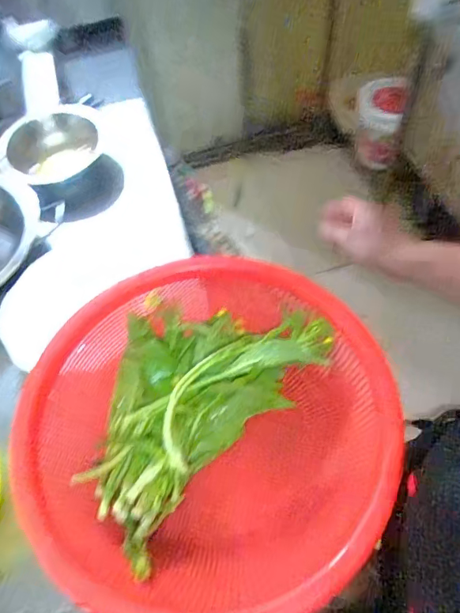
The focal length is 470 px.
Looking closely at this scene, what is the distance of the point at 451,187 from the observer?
50.62 inches

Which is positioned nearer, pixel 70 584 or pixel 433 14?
pixel 70 584

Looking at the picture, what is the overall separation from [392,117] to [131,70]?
1.225 meters

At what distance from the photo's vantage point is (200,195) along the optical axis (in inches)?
57.82

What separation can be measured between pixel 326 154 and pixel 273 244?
0.611m

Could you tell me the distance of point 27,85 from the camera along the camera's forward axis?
3.382ft

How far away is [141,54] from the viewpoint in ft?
6.795

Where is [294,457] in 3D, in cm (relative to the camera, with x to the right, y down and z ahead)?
(7.8, 18.3, 55.9)

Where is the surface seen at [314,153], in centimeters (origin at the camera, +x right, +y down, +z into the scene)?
(38.0, -68.1, 209.5)

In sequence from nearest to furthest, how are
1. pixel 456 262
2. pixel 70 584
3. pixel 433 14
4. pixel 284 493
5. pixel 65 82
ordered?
pixel 70 584
pixel 456 262
pixel 284 493
pixel 433 14
pixel 65 82

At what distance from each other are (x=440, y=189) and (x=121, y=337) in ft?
3.578

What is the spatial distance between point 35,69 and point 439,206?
1117 mm

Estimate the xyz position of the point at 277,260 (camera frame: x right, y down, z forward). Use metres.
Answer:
(0.186, -0.180, 1.841)

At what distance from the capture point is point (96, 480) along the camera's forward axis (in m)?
0.508

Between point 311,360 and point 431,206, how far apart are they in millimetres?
1060

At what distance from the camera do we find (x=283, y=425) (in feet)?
1.914

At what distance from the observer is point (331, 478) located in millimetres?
521

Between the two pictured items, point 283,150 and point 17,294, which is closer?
point 17,294

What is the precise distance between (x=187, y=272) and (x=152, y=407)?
0.164 m

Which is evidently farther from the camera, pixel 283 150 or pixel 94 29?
pixel 283 150

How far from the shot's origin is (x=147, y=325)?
22.45 inches

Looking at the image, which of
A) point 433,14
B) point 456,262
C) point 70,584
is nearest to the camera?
point 70,584

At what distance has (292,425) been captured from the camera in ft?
1.888
